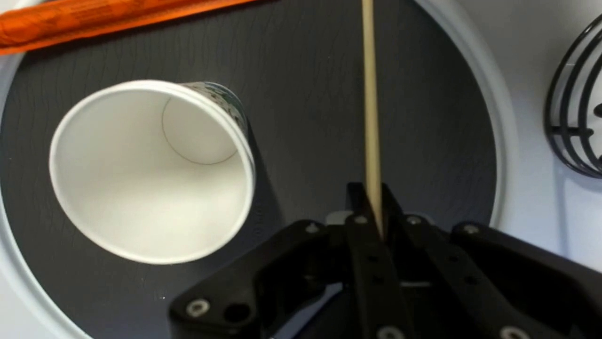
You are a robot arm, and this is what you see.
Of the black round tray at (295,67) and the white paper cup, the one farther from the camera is the black round tray.
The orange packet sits 225mm from the camera.
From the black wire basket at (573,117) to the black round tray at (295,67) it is 238mm.
